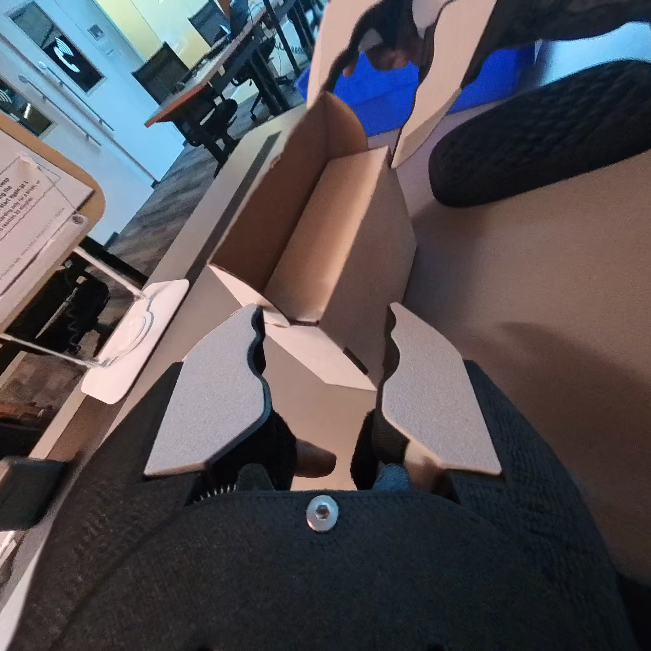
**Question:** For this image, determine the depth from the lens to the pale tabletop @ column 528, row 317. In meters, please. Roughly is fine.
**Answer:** 0.19 m.

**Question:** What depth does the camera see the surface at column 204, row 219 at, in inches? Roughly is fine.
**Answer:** 24 in.

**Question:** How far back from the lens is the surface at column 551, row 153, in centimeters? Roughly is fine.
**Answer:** 23 cm.

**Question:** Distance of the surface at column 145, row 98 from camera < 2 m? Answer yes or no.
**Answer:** No.

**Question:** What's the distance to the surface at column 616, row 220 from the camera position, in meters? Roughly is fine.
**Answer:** 0.20 m.

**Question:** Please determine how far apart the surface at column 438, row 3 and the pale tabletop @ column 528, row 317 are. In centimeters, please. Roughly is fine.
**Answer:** 21 cm.

